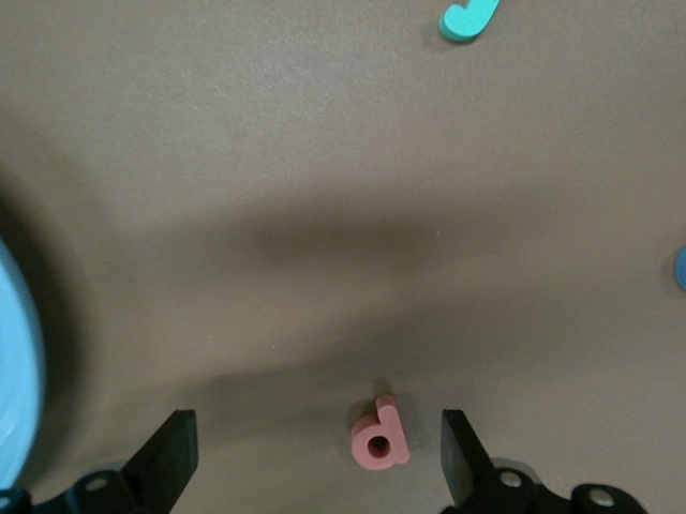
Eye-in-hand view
> How far off is the point at [413, 278] from the point at [457, 90], in centimetres?
7.6 centimetres.
> what depth is the point at [591, 58] at
Report lengths in centimetres.
15.7 centimetres.
> How far into the scene is the point at [215, 251], counting from the camera, in centimetres?
16.7 centimetres.
> Need depth of the point at [413, 278] from the camera. Report lengths in centimetres.
17.4 centimetres.
> Depth of the point at [591, 245] from the viewer, in centimetres?
17.5 centimetres.
> Along the viewing direction, how far away is the point at [627, 74], in centimetres?
15.9 centimetres.
> distance camera the point at [457, 90]
Report lengths in centimetres.
15.7 centimetres.
> Give the 3D distance separating the point at [627, 74] and the point at [591, 58]. Report lengths in centimetres.
1.6 centimetres.
